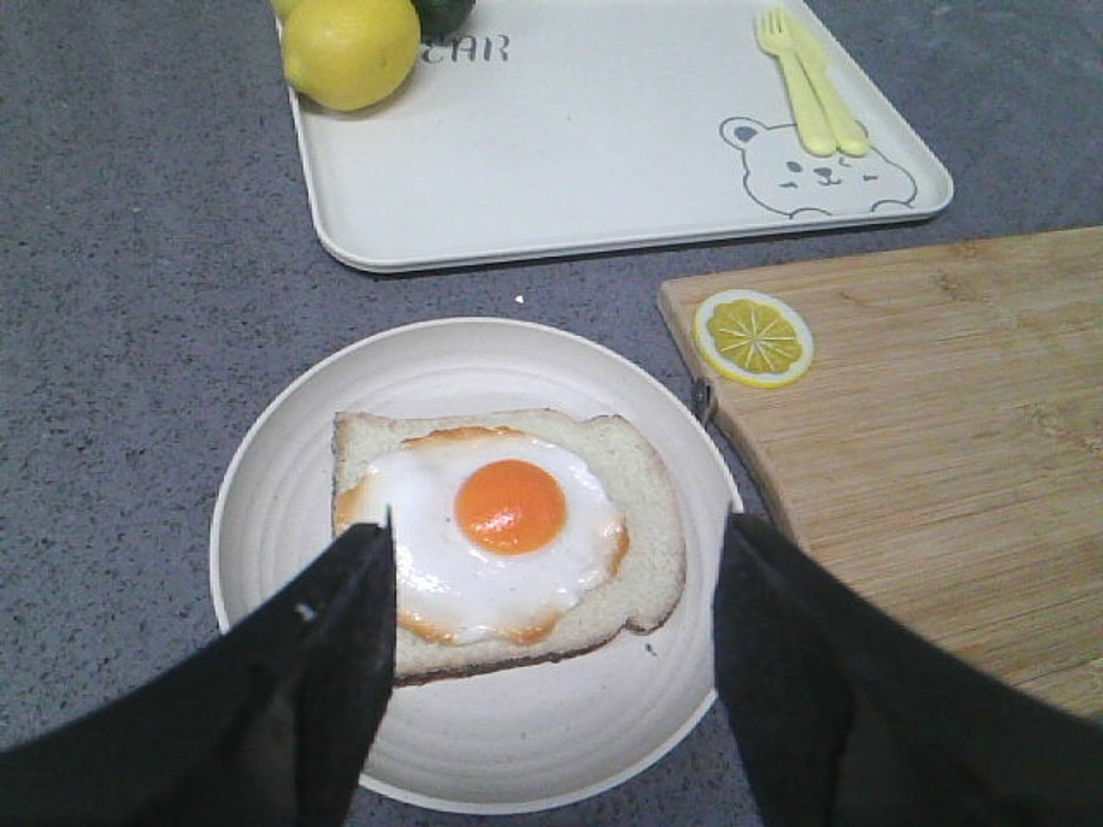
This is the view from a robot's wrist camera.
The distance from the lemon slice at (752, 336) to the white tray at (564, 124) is 19.2 cm.
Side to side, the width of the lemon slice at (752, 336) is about 5.8 cm.
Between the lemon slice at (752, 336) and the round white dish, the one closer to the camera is the round white dish.
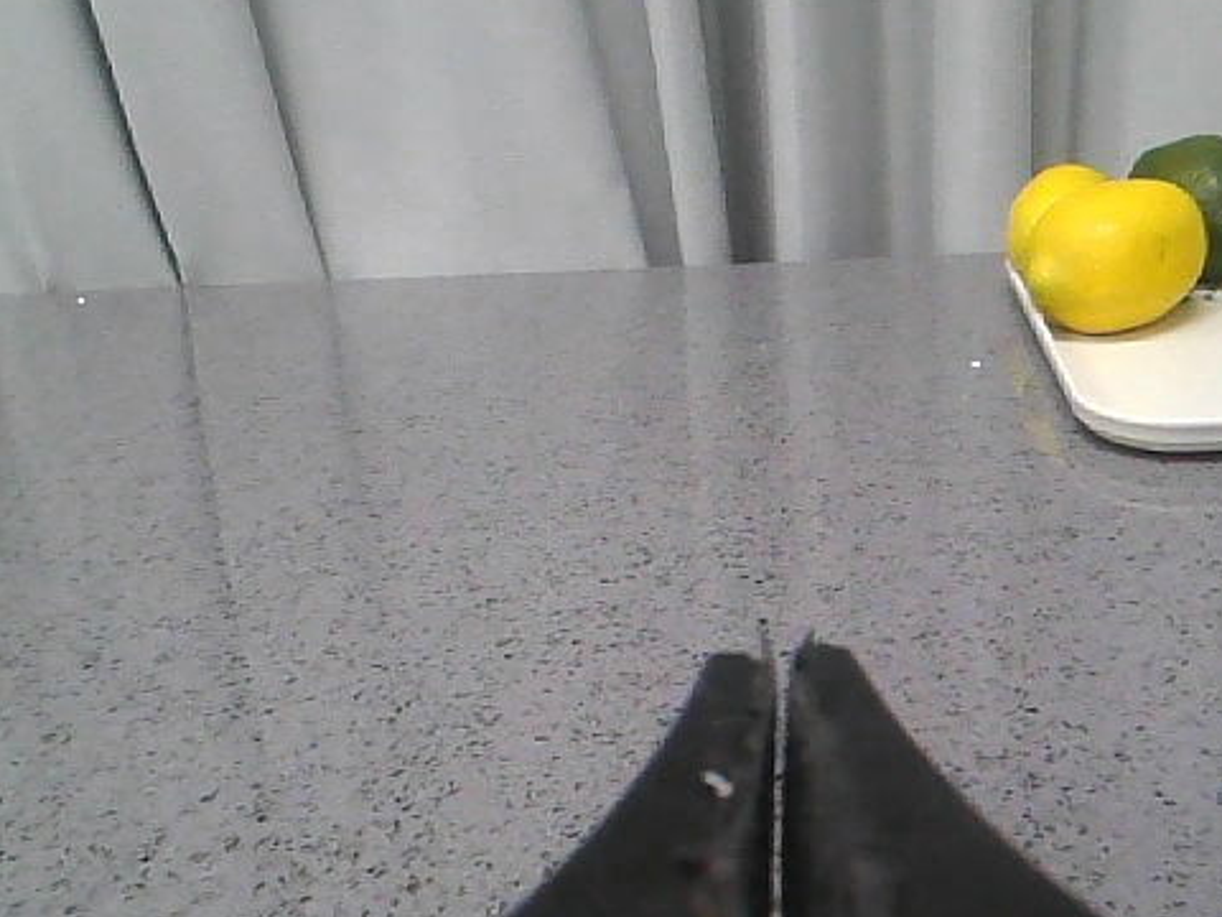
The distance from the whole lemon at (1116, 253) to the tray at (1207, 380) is 6.6 cm.
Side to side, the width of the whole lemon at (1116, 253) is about 7.4 cm.
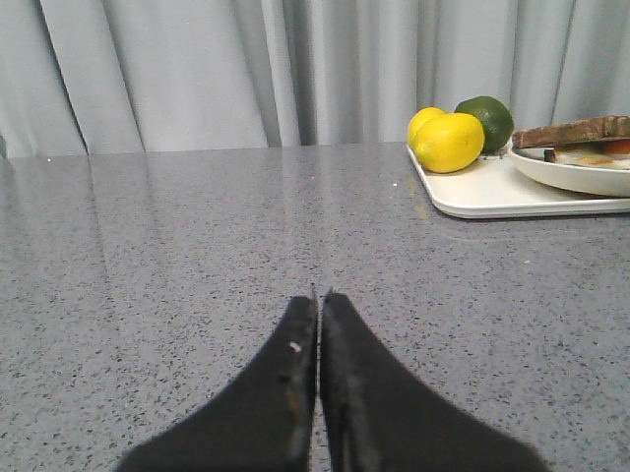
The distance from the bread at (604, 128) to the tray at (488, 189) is 10.8 cm.
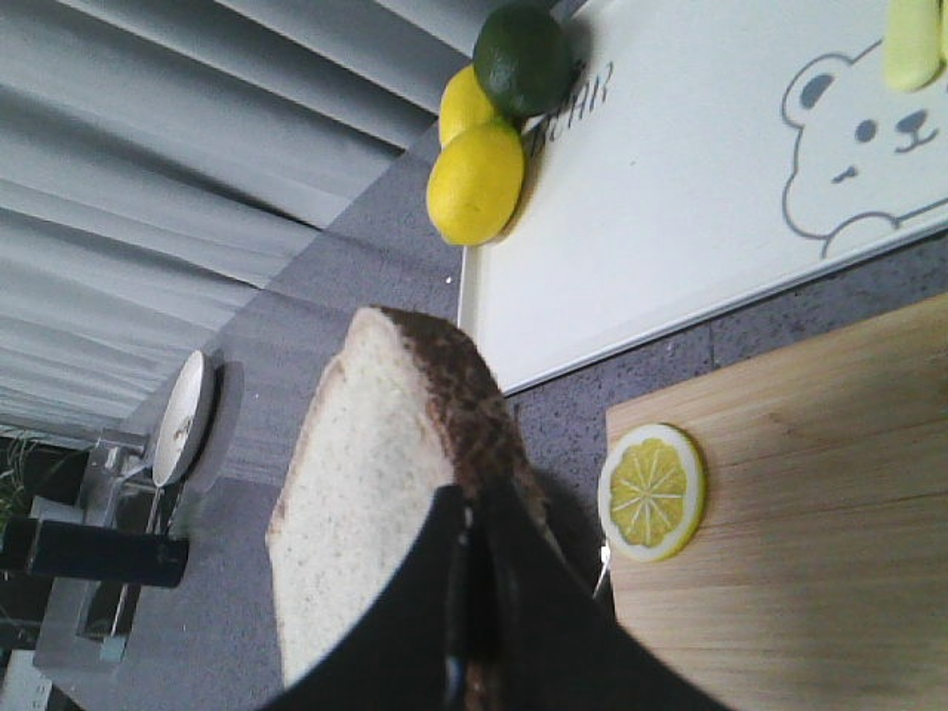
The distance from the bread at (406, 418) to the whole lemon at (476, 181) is 35.3 cm.
